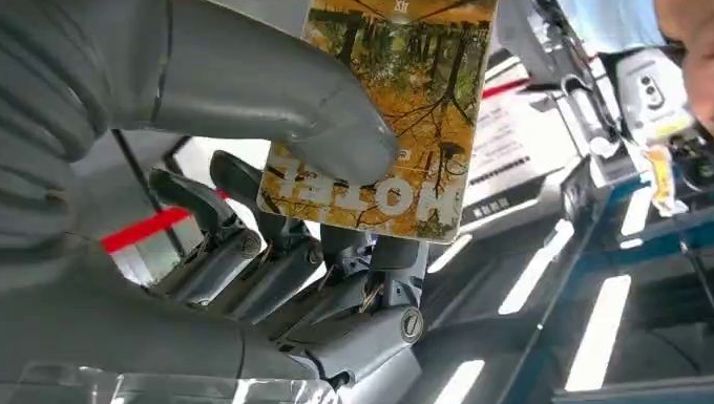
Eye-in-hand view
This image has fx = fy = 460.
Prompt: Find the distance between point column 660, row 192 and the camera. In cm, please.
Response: about 174.2 cm

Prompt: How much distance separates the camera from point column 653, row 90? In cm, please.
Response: about 163.4 cm

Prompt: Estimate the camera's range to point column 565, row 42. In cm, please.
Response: about 199.3 cm

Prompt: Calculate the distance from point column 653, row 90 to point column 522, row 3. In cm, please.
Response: about 191.6 cm

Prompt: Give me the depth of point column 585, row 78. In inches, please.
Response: about 75.6 in

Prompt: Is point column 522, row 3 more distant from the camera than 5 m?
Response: no

